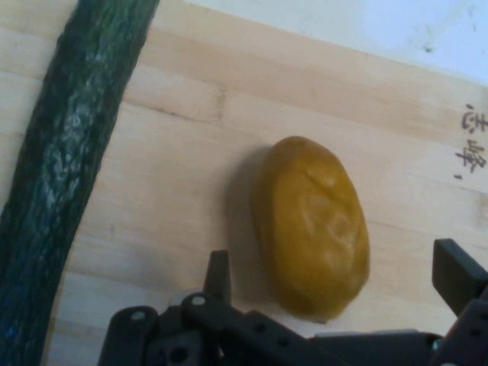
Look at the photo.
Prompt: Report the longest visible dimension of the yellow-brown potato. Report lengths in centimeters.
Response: 8.5 centimetres

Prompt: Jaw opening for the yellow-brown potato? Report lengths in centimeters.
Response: 4.9 centimetres

